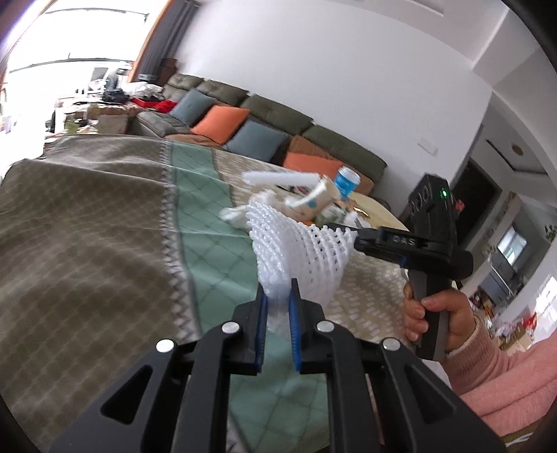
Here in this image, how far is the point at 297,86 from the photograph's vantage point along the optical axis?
1654mm

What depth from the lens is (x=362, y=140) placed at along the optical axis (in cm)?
154.8

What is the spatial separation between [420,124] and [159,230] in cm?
186.7

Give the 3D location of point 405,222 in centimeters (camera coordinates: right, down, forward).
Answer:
(101.6, -7.2, 152.1)

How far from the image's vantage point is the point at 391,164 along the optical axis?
1.498 m

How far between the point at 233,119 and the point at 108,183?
168.2 cm

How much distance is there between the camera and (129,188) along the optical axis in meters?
0.170

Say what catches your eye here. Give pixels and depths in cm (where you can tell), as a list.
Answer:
- white foam net (302, 251)
- patterned tablecloth (104, 223): 12.5 cm

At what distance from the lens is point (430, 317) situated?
0.178m

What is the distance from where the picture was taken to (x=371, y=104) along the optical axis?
1.420m

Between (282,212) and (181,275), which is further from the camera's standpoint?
(282,212)

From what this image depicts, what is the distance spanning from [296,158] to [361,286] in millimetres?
1361

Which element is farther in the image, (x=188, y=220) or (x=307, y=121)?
(x=307, y=121)

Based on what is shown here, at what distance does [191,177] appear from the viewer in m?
0.239

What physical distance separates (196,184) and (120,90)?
2855mm

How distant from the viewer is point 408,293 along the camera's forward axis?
204 mm

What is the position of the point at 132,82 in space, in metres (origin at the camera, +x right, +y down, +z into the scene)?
(-2.162, -2.182, 1.995)

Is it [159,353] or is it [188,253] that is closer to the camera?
[159,353]
